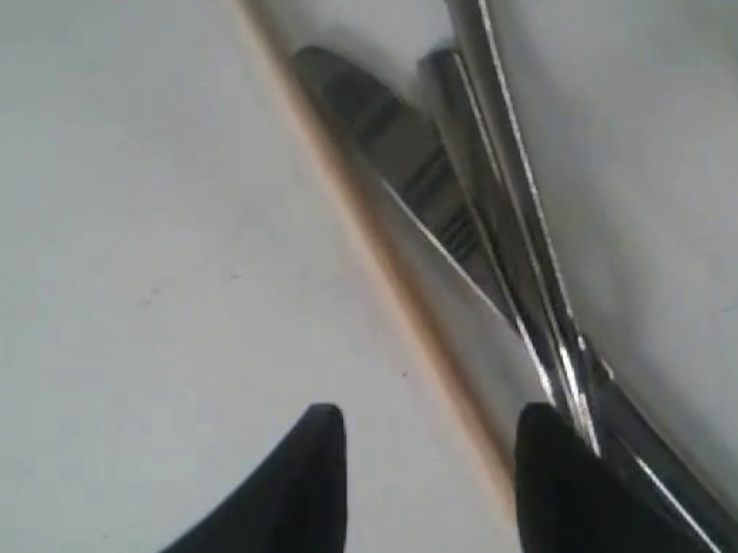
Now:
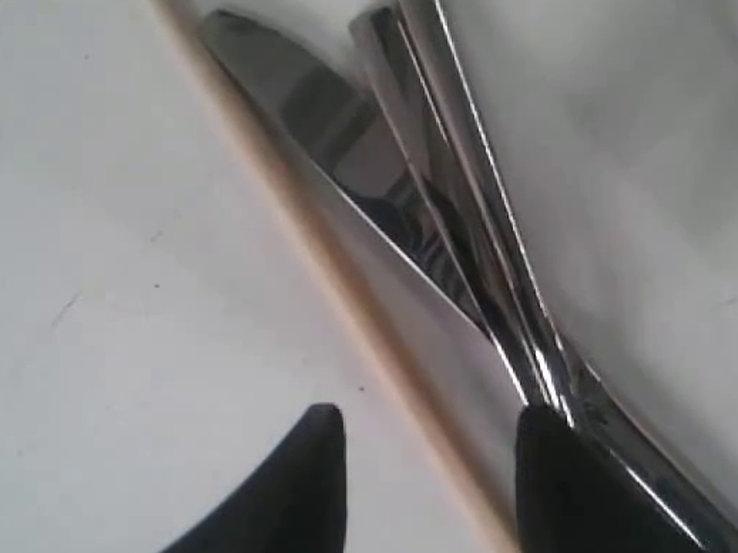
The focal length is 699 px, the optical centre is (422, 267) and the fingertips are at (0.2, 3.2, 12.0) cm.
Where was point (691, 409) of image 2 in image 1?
[693, 405]
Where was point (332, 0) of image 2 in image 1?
[404, 42]
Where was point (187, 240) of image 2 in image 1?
[264, 236]
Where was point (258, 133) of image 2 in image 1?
[334, 149]
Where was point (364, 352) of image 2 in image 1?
[408, 342]
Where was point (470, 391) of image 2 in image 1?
[501, 380]
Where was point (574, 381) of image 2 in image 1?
[593, 375]
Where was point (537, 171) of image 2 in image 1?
[567, 185]
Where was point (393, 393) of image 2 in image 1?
[433, 378]
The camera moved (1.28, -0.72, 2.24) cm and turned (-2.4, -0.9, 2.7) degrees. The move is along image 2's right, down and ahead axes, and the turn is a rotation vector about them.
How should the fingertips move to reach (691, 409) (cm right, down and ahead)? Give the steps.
In image 1: (693, 405)
Lens distortion: small
Corrected for the turn = (693, 405) rotated by (2.4, 0.9, -2.7) degrees = (709, 362)
Parallax in y = 362 - 409 = -47 px
Pixels from centre = 362 - 267 = 95 px
Depth = (focal length * move down - pixels from centre * move ahead) / parallax = (699 * (-0.72) - 95 * 2.24) / (-47) = (-503.28 - 212.8) / (-47) = -716.08 / (-47) = 15.2 cm
Right of the camera = (x - centre x) * depth / focal length = (691 - 422) * 15.2 / 699 = 5.8 cm
Down from the camera = (y - centre y) * depth / focal length = (409 - 267) * 15.2 / 699 = 3.1 cm
Offset = (right, down, depth) - fingertips = (5.8, 3.1, 15.2) - (0.2, 3.2, 12.0) = (5.6, -0.1, 3.2) cm
Between the fingers? no
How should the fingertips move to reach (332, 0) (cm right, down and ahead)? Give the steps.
In image 1: (404, 42)
Lens distortion: small
Corrected for the turn = (404, 42) rotated by (2.4, 0.9, -2.7) degrees = (403, 10)
Parallax in x = 403 - 332 = 71 px
Pixels from centre = 403 - 422 = -19 px
Depth = (focal length * move right - pixels from centre * move ahead) / parallax = (699 * 1.28 - (-19) * 2.24) / 71 = (894.72 - (-42.56)) / 71 = 937.28 / 71 = 13.2 cm
Right of the camera = (x - centre x) * depth / focal length = (332 - 422) * 13.2 / 699 = -1.7 cm
Down from the camera = (y - centre y) * depth / focal length = (0 - 267) * 13.2 / 699 = -5.0 cm
Offset = (right, down, depth) - fingertips = (-1.7, -5.0, 13.2) - (0.2, 3.2, 12.0) = (-1.9, -8.2, 1.2) cm
Between the fingers? no
